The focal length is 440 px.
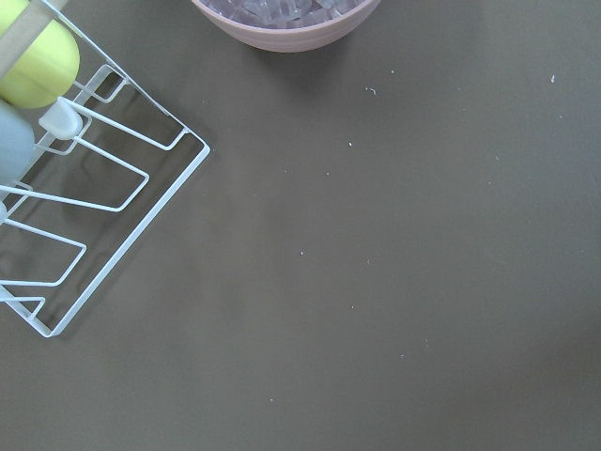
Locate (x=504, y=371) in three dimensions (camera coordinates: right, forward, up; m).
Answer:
(0.176, 0.377, -0.124)

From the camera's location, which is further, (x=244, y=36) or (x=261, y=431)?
(x=261, y=431)

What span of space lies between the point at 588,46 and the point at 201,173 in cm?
37.7

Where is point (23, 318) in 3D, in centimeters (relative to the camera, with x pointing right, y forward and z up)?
(-25.2, 39.4, -8.1)

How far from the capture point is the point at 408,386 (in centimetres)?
38.0

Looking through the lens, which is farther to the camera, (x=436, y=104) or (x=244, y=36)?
(x=436, y=104)

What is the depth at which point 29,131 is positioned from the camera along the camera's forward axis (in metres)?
0.342

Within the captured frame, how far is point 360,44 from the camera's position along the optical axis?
413 millimetres

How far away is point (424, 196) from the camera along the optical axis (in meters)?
0.396

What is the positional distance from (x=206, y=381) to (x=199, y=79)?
0.282 metres

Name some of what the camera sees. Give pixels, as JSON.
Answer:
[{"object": "wire rack", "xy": [84, 207]}]

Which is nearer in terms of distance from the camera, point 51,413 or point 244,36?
point 244,36

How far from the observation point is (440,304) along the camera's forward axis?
0.386 meters

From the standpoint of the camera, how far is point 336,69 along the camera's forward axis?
41.2 cm

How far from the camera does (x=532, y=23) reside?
40.6 centimetres

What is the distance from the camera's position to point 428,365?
38.1 centimetres

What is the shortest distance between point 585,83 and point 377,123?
0.193 m

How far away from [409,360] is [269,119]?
253mm
